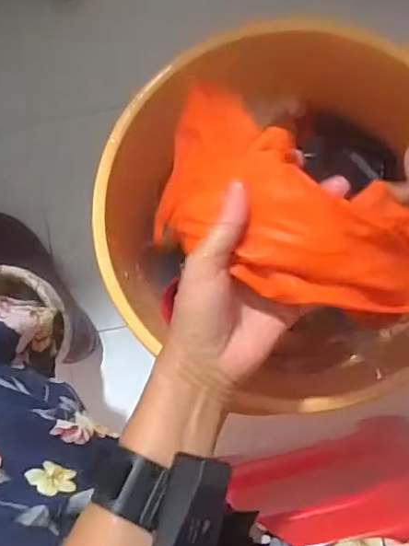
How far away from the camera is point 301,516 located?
1.799 ft

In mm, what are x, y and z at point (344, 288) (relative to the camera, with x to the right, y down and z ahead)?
(86, 10, 361)

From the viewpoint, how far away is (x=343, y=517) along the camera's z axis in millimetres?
527

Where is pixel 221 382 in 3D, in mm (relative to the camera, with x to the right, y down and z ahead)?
(10, 69, 359)

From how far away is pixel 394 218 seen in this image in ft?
1.235

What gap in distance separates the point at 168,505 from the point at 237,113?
25.9 centimetres

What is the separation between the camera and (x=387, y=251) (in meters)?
0.373

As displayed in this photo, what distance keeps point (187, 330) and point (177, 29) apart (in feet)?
2.010

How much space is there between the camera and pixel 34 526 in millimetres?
335

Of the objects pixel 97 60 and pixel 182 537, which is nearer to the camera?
pixel 182 537

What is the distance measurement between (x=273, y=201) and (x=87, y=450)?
0.702ft

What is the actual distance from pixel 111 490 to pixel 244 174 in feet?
0.673

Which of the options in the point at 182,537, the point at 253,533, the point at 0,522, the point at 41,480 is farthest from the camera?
the point at 253,533

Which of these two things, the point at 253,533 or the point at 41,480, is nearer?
the point at 41,480

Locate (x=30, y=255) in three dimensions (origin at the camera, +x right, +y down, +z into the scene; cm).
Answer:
(-23.4, -2.3, 76.9)

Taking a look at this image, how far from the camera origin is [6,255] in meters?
0.766

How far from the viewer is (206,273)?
13.92 inches

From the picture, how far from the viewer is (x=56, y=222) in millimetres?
800

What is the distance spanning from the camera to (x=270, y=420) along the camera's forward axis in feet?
2.558

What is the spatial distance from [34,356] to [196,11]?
575 mm

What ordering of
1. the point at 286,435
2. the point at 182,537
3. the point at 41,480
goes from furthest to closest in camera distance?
the point at 286,435, the point at 41,480, the point at 182,537

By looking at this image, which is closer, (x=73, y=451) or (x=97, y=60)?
(x=73, y=451)

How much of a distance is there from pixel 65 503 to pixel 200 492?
10.6cm
